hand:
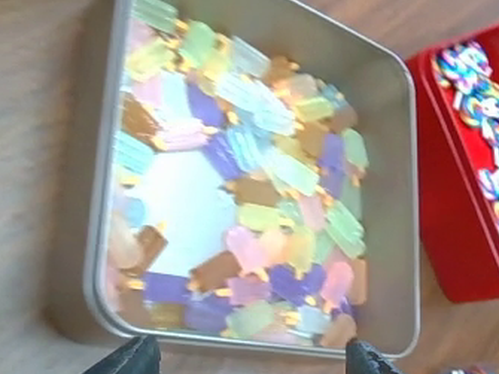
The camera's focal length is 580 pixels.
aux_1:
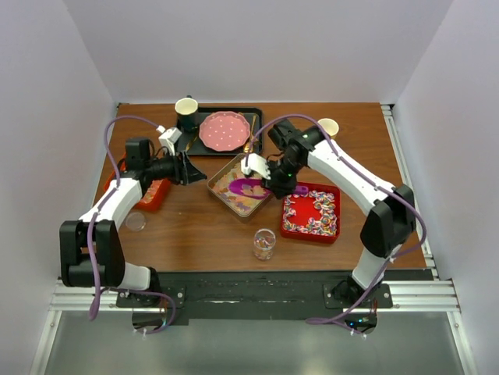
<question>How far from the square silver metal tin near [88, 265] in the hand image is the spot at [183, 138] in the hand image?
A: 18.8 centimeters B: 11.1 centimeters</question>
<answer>B</answer>
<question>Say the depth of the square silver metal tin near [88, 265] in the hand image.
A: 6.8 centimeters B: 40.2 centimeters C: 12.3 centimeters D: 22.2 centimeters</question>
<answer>D</answer>
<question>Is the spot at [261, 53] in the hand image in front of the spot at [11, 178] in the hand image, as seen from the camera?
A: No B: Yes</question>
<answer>A</answer>
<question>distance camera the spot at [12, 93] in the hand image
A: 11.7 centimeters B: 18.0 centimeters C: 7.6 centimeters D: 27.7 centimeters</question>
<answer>D</answer>
